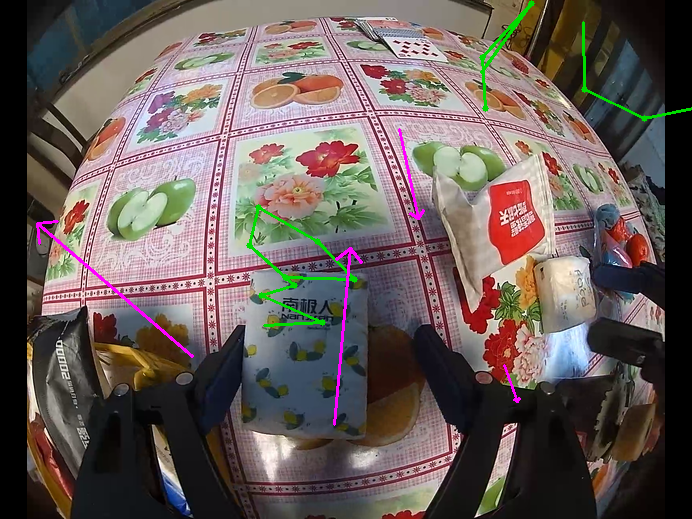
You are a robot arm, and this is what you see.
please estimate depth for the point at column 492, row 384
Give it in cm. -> 6.5 cm.
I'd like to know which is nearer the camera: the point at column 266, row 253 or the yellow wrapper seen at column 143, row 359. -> The yellow wrapper seen at column 143, row 359.
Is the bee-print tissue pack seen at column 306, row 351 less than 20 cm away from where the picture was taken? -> Yes.
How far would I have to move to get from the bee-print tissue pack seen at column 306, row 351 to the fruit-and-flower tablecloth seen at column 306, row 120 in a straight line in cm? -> 17.2 cm.
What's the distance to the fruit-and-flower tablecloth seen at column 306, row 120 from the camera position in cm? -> 17.5 cm.
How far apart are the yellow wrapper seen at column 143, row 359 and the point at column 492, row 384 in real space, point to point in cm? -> 13.6 cm.
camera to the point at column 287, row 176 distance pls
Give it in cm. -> 15.4 cm.
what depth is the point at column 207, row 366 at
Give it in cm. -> 7.9 cm.
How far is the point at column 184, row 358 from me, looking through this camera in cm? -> 11.3 cm.
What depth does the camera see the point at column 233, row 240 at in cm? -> 13.8 cm.
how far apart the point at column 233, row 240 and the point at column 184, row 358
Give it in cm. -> 7.7 cm.
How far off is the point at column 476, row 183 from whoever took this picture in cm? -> 15.5 cm.
